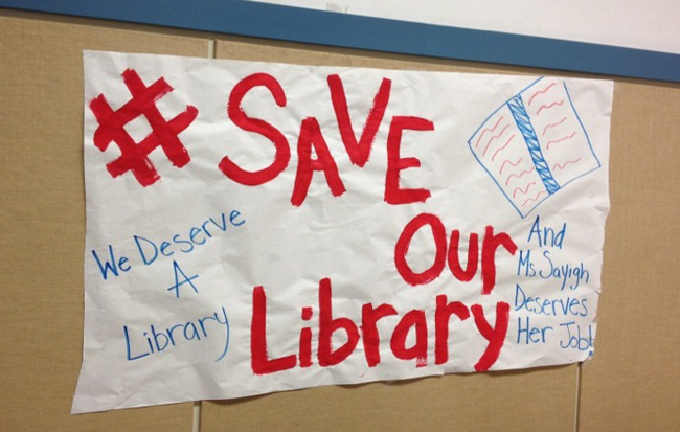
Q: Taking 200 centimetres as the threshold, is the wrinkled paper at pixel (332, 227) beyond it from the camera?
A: Yes
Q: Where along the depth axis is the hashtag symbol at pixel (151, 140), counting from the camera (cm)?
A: 230.0
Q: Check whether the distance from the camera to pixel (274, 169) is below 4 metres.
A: Yes
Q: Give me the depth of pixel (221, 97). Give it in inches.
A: 92.1
